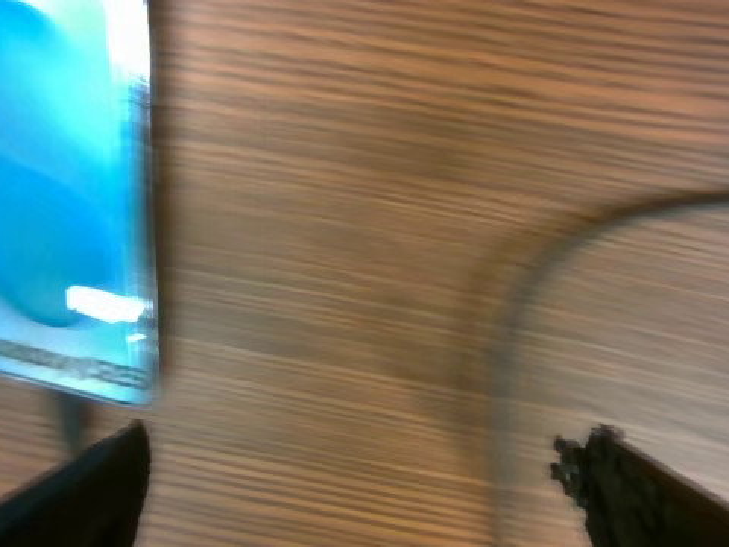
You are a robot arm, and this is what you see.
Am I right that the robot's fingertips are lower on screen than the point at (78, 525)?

No.

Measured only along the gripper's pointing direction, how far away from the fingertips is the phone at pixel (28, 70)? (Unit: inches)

Around 2.5 in forward.

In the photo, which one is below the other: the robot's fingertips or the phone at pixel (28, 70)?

In the photo, the robot's fingertips are below the phone at pixel (28, 70).

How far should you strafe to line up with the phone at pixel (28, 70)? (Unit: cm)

Looks like 8.8 cm to the left.

